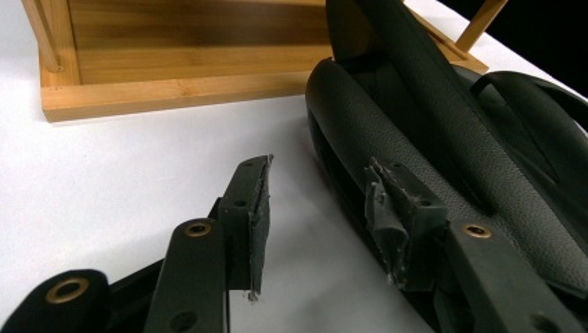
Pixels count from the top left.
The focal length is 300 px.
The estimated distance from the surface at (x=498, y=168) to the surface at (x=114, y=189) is 7 in.
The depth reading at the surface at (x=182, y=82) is 8 in.
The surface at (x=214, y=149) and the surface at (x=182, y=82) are 2 in apart.
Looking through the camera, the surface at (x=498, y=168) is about 4 in away.
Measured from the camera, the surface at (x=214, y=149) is 8 in away.
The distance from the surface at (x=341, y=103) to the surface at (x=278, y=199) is 3 in.
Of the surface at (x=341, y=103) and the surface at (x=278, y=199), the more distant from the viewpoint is the surface at (x=278, y=199).
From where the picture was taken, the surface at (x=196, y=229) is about 3 in away.
